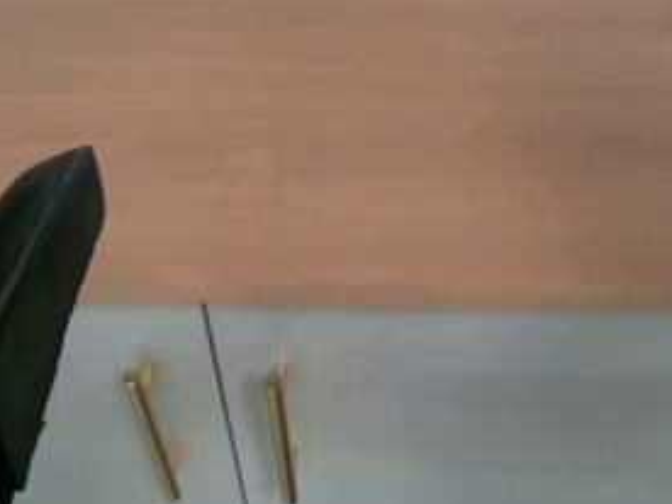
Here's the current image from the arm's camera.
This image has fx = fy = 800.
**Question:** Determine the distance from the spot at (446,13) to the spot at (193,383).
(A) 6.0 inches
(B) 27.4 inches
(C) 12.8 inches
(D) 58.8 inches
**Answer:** (C) 12.8 inches

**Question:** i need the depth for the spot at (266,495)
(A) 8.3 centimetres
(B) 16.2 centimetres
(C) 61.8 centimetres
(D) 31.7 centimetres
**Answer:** (C) 61.8 centimetres

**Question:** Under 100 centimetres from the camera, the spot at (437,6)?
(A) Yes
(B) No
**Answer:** (A) Yes

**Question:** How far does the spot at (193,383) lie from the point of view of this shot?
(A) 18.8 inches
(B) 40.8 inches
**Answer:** (A) 18.8 inches

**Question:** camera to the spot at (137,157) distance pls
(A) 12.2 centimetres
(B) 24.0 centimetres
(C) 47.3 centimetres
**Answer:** (C) 47.3 centimetres

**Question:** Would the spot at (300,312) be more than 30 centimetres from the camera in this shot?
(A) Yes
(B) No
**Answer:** (A) Yes

